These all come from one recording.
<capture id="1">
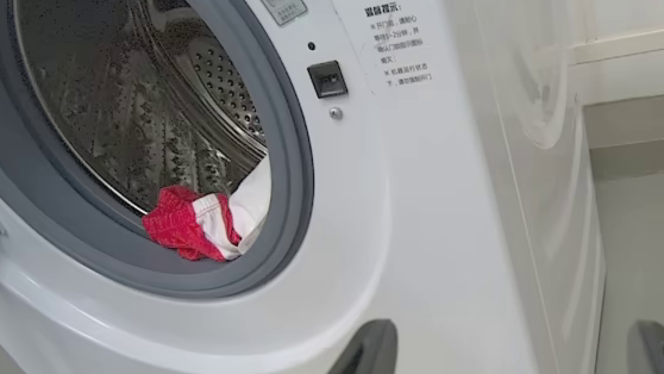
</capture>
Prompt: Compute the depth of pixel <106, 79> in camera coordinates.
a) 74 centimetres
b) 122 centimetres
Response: a)

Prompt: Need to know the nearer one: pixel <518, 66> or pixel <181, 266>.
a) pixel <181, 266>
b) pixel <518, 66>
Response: b)

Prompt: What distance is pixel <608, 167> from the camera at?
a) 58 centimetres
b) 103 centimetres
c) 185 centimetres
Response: b)

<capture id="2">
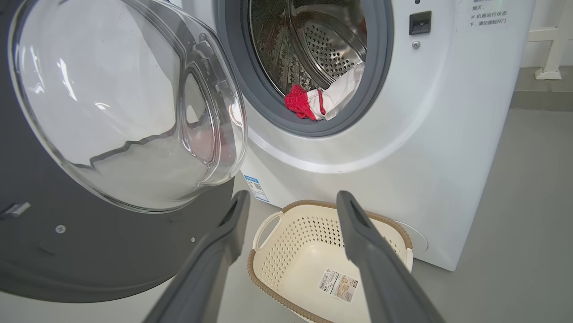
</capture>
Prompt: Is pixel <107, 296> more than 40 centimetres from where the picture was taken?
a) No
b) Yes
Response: a)

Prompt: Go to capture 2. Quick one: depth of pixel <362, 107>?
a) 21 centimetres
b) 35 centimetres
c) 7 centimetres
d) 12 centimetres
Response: b)

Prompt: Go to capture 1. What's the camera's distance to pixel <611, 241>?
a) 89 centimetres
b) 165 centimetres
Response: a)

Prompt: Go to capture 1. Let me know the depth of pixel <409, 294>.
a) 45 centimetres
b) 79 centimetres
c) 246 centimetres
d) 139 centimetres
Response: a)

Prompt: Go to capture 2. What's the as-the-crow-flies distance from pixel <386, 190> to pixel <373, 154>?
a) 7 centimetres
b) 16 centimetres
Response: a)

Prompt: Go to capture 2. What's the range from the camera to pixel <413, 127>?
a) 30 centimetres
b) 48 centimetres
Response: a)

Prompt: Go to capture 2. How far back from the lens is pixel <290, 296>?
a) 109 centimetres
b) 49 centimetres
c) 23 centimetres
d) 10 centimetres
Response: b)

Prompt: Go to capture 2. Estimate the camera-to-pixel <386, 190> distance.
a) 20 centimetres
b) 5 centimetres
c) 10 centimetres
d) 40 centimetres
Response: d)

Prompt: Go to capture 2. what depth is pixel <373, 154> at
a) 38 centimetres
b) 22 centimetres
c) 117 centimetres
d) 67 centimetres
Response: a)

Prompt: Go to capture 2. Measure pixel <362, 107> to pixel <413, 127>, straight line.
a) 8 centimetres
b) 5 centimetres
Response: a)

